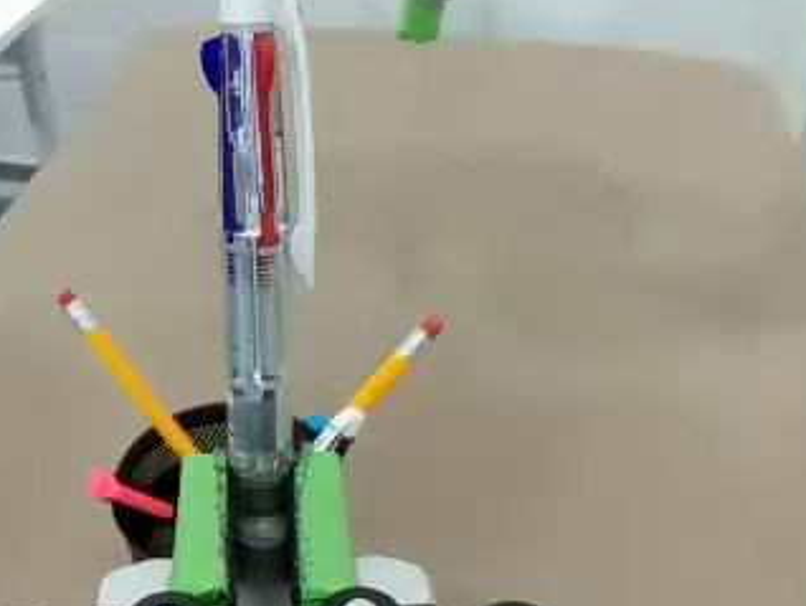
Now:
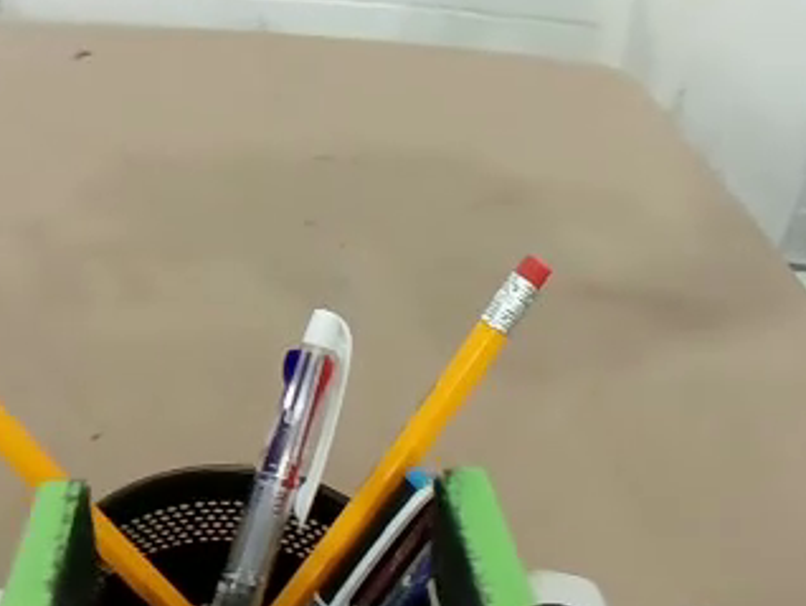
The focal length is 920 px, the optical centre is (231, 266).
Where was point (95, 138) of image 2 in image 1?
hidden
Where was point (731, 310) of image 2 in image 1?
[770, 312]
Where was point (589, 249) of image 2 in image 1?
[659, 251]
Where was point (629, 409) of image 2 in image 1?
[643, 389]
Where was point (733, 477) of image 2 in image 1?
[713, 454]
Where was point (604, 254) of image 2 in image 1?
[672, 256]
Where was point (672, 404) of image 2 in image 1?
[683, 389]
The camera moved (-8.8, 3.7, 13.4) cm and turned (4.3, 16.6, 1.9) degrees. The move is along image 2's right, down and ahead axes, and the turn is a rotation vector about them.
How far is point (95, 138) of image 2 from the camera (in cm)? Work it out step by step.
Same point in image 1: hidden, so can't triangulate
Depth by eye ~ 55.8 cm
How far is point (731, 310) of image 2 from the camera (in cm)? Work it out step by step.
Same point in image 1: (770, 312)
Lens distortion: too large to triangulate
Depth by eye ~ 43.9 cm
